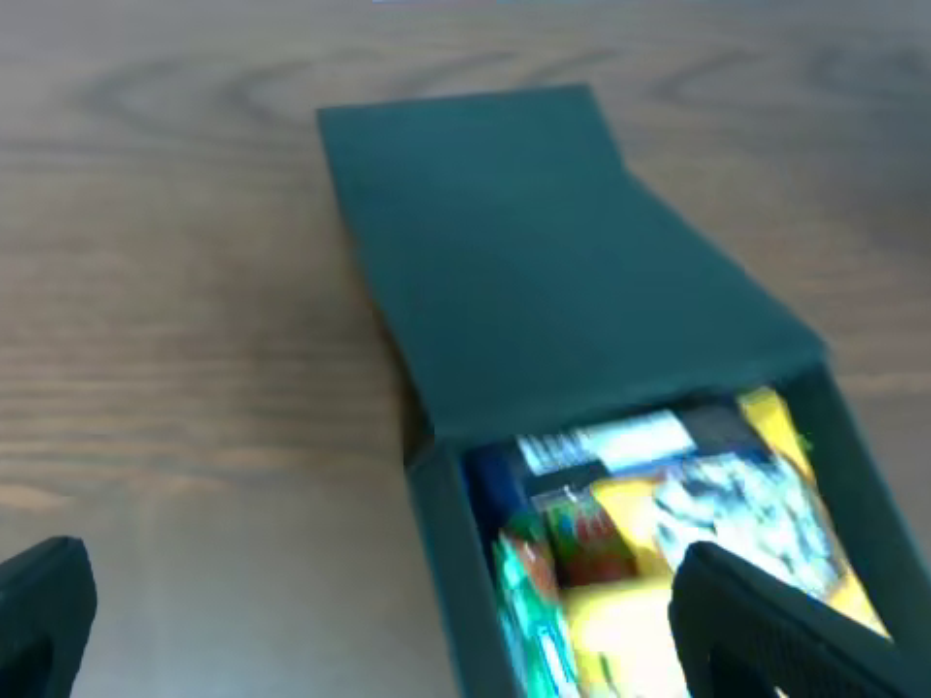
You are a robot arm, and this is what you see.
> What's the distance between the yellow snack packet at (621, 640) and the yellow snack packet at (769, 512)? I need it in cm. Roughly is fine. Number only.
10
